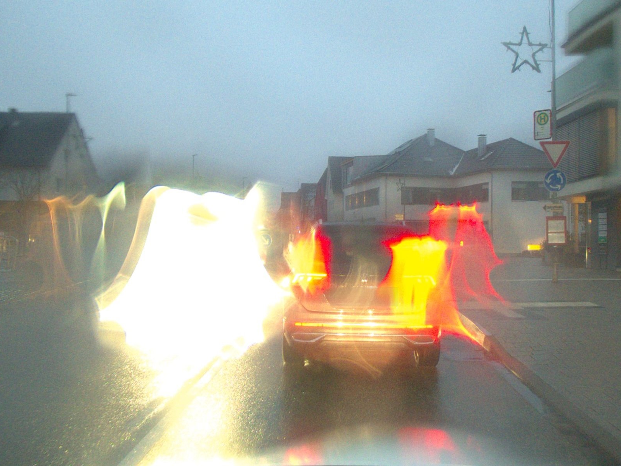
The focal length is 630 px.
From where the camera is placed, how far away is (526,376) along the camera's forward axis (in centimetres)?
676

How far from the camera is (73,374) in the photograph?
6.62 meters

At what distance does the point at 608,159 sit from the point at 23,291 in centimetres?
1988

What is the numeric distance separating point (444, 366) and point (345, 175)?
7.13ft

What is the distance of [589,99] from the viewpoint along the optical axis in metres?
24.0

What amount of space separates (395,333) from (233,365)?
202 centimetres

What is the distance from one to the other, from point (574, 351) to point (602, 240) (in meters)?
18.5

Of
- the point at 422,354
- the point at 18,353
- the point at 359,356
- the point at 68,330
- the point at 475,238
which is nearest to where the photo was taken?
the point at 359,356

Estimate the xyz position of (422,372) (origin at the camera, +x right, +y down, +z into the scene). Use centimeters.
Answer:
(118, 140, 654)

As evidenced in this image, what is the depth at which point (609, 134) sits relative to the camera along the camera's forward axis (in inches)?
900

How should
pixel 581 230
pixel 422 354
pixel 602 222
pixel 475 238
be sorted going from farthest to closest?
1. pixel 475 238
2. pixel 581 230
3. pixel 602 222
4. pixel 422 354

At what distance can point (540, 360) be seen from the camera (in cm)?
731

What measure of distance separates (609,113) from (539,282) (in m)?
9.85

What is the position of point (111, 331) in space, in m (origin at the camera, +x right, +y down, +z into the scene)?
(-2.88, 1.36, 9.20)

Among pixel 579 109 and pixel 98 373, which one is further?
pixel 579 109

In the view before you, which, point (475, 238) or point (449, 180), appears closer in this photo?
point (475, 238)

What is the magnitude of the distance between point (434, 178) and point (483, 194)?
21.9 feet

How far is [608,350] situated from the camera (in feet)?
24.7

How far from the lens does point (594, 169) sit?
77.5ft

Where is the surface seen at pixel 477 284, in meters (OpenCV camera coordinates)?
(4.35, 1.28, 16.15)

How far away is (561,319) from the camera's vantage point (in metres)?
9.68

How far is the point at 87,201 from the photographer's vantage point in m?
67.2

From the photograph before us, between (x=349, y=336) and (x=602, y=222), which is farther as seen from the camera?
(x=602, y=222)
